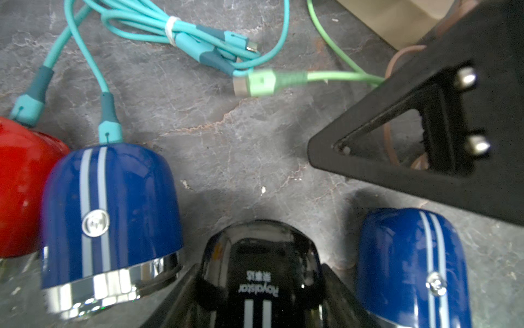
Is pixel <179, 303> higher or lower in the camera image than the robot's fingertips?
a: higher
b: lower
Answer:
b
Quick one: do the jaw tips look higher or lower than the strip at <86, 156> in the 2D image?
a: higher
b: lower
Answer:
b
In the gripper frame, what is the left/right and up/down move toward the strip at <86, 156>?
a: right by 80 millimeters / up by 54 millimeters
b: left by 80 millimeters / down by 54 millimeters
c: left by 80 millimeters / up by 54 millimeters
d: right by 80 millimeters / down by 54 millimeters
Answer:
c
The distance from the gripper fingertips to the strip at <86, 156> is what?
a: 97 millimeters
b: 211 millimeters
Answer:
a
